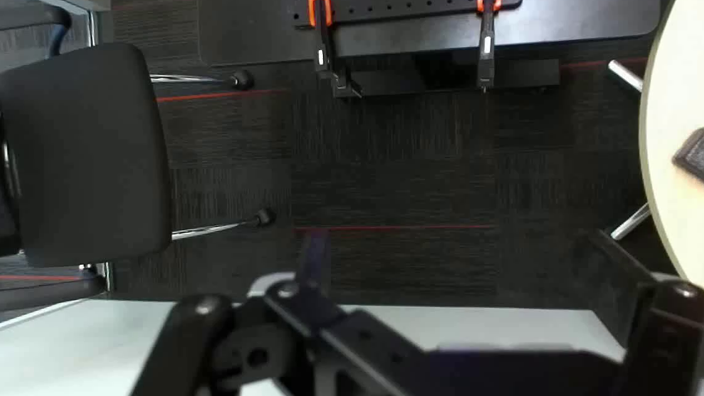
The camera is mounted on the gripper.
is the surface at (x=659, y=312) behind the surface at (x=383, y=226) depth-wise
no
Which is at less depth: the surface at (x=257, y=304) or the surface at (x=57, y=177)? Answer in a sentence.
Depth-wise, of the surface at (x=257, y=304) and the surface at (x=57, y=177), the nearer is the surface at (x=257, y=304).
does the surface at (x=94, y=124) sit further than 60 cm away from the lens
yes
